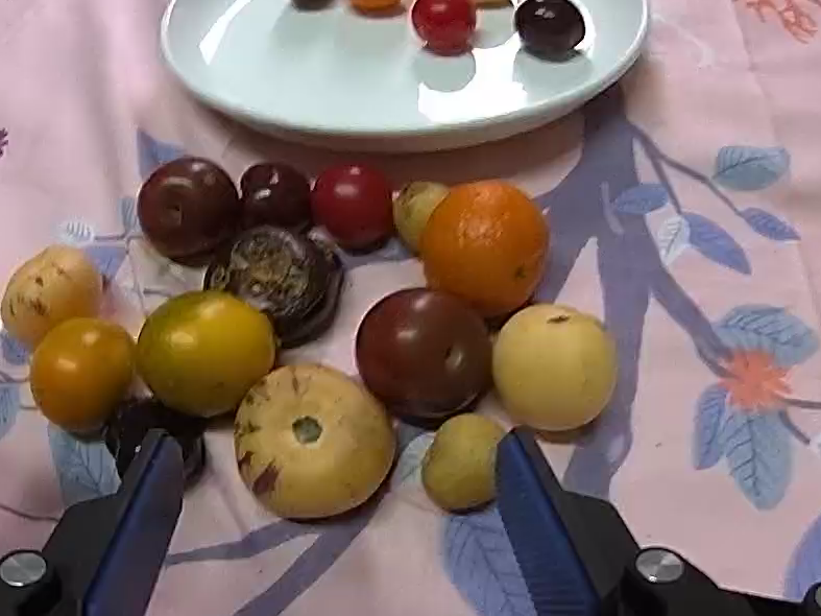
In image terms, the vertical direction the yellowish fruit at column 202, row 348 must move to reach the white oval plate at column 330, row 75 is up.
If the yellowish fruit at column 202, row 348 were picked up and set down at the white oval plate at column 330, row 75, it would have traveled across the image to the right.
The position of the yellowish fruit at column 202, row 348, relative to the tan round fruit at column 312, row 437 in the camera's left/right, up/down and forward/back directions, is 1.3 in left, 0.9 in up and 0.3 in forward.
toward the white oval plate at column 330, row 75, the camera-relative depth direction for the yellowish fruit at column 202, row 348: farther
